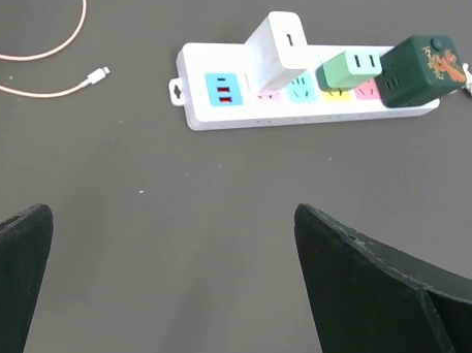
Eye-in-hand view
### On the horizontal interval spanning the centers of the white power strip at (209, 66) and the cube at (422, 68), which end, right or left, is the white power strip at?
left

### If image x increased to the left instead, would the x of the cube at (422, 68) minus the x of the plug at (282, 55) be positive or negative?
negative

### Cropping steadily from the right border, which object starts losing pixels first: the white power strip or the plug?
the plug

